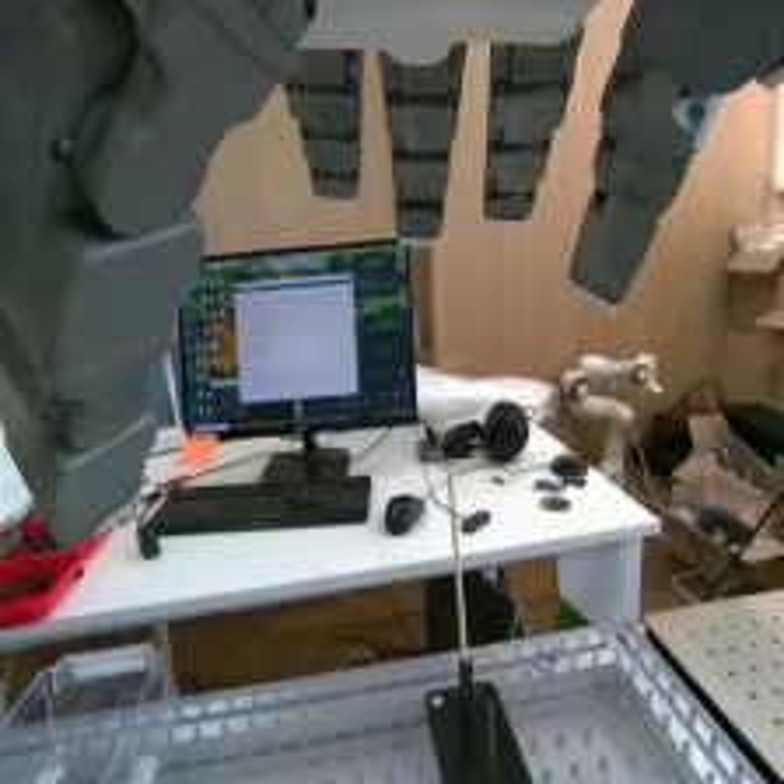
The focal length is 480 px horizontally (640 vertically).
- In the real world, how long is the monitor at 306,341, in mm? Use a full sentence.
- Judging from the image, the monitor at 306,341 is about 521 millimetres long.
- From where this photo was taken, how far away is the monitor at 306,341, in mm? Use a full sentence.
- From where the picture was taken, the monitor at 306,341 is about 1097 millimetres away.
